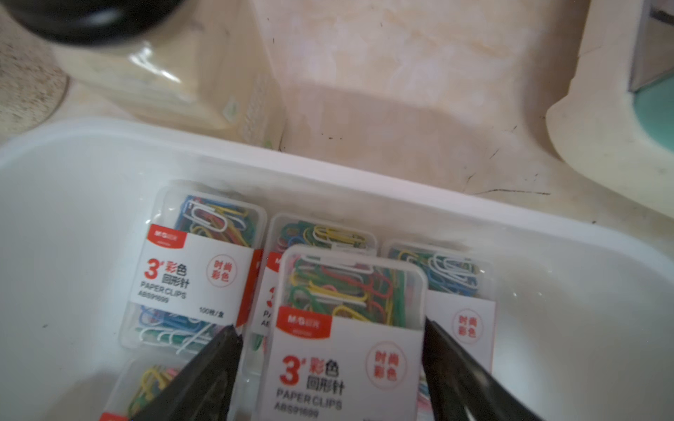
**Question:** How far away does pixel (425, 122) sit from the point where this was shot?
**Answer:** Around 14.8 centimeters.

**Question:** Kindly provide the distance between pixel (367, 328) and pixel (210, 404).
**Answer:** Roughly 5.7 centimeters in a straight line.

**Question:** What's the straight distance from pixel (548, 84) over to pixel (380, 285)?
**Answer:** It comes to 17.1 centimeters.

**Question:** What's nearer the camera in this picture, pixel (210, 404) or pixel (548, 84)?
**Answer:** Pixel (210, 404) is closest.

